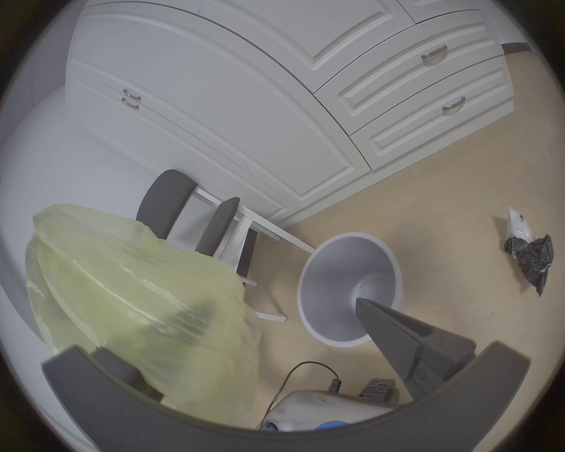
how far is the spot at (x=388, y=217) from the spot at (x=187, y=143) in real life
approx. 0.850m
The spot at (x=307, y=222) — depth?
approx. 0.846m
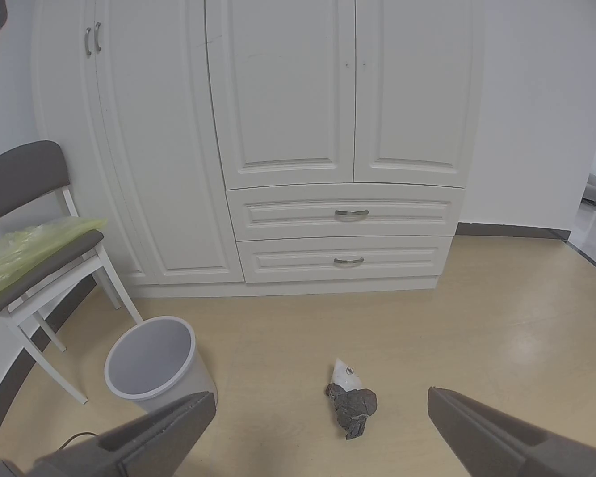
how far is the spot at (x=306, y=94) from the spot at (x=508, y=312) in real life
approx. 1.101m
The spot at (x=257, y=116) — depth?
approx. 0.629m
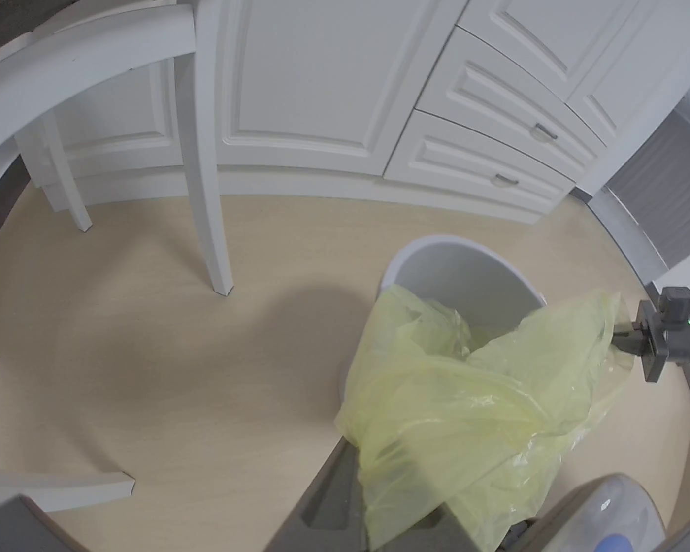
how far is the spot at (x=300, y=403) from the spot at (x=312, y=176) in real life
approx. 0.466m
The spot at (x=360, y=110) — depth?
approx. 0.449m
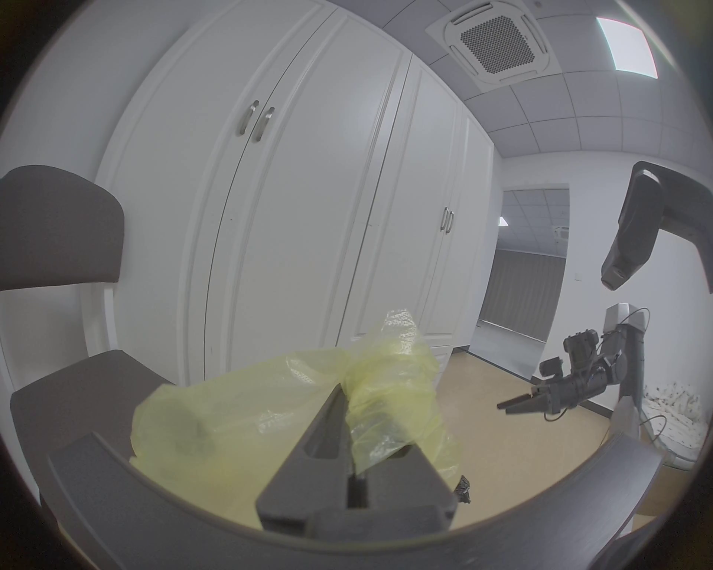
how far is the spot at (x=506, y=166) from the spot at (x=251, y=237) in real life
approx. 3.259m
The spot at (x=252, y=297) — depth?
approx. 0.464m
